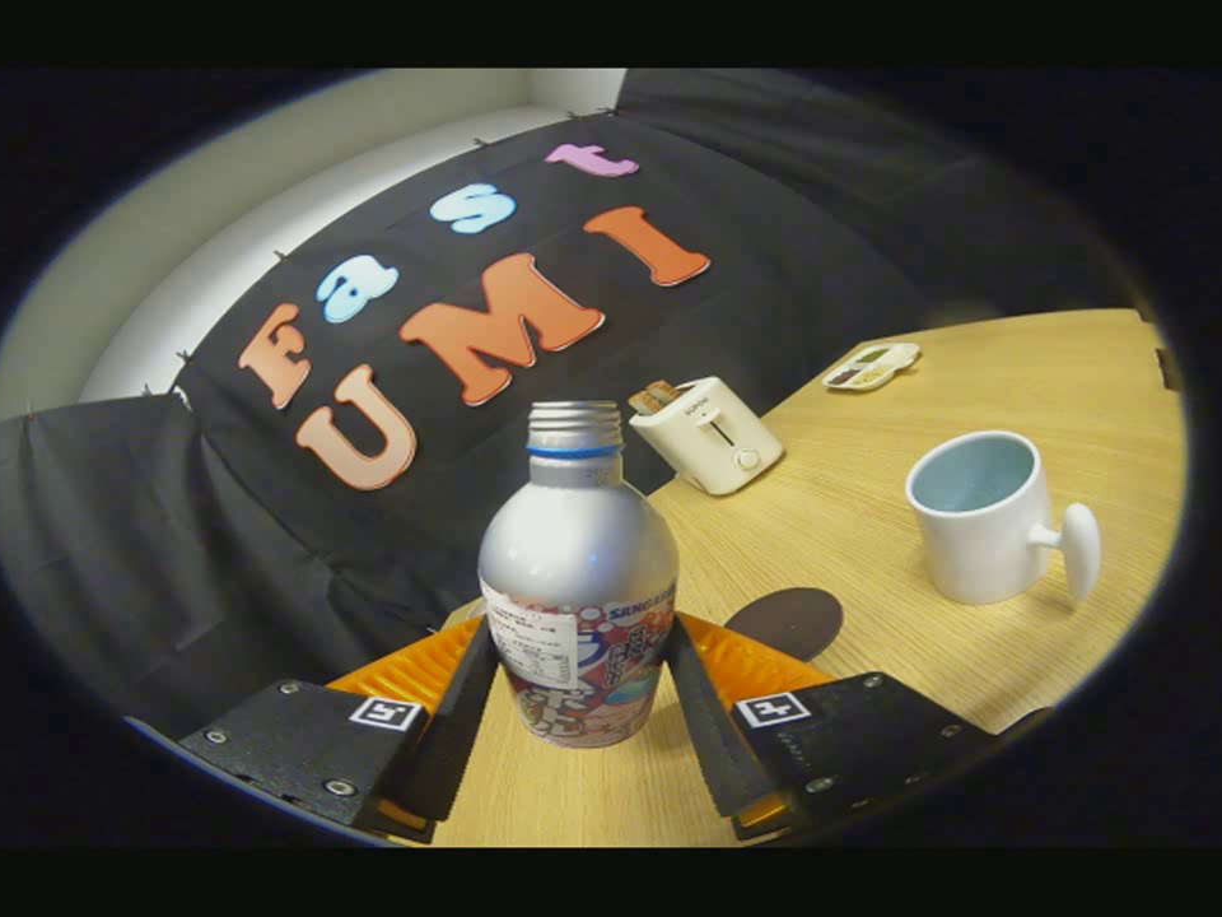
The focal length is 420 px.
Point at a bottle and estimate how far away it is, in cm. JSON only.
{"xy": [577, 552], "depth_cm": 10.5}
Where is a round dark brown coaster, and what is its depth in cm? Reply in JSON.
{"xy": [792, 619], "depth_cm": 25.7}
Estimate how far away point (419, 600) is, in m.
1.021
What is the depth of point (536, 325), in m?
0.803
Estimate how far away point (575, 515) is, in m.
0.110
